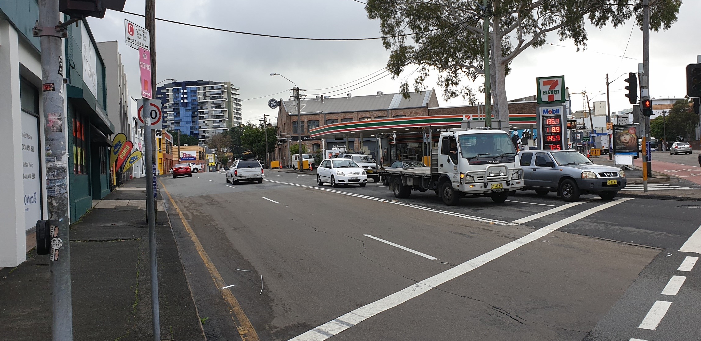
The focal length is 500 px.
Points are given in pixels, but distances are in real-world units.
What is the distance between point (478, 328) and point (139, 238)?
833 cm

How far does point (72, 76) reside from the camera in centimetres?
1427

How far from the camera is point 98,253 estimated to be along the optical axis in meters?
9.18

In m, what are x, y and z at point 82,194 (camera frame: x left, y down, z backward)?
(8.62, 0.76, -16.18)

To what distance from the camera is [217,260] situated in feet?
29.9

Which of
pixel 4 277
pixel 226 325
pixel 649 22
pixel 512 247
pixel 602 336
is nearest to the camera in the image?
pixel 602 336

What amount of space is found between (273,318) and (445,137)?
10.6 m

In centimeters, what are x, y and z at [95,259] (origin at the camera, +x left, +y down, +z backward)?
(441, 153, -868)

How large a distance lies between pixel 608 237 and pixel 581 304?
14.4 feet

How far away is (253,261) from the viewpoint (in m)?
8.82

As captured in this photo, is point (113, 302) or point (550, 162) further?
point (550, 162)

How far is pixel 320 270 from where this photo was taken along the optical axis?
794cm

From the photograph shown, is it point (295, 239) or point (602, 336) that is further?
point (295, 239)

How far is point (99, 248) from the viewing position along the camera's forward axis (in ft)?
31.7

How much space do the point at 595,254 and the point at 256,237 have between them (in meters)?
6.80

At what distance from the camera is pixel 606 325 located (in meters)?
5.07

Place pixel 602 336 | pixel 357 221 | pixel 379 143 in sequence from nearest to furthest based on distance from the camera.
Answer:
pixel 602 336
pixel 357 221
pixel 379 143

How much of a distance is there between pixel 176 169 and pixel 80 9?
45671 mm

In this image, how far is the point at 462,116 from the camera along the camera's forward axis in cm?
4878

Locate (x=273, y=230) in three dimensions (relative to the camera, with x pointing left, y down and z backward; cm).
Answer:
(186, 144, -1210)

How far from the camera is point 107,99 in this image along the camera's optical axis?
3391 cm

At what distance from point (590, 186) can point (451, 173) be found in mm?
4062

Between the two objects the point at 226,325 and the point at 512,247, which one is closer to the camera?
the point at 226,325
